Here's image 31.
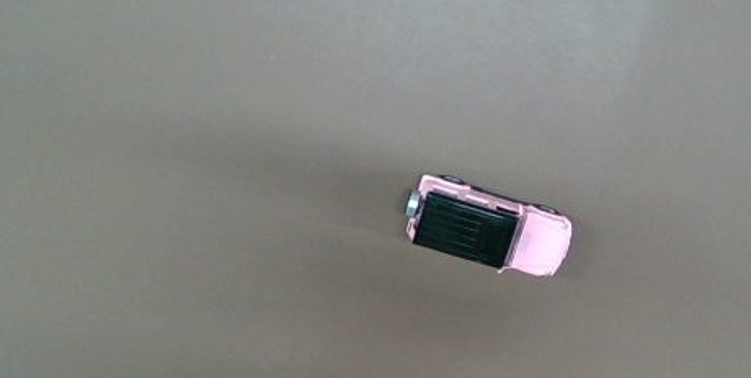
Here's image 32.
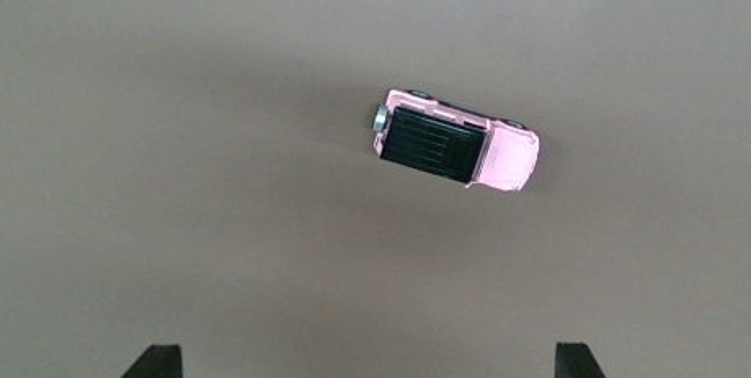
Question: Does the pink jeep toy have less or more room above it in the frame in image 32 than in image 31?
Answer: less

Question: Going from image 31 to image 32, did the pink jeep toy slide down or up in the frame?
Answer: up

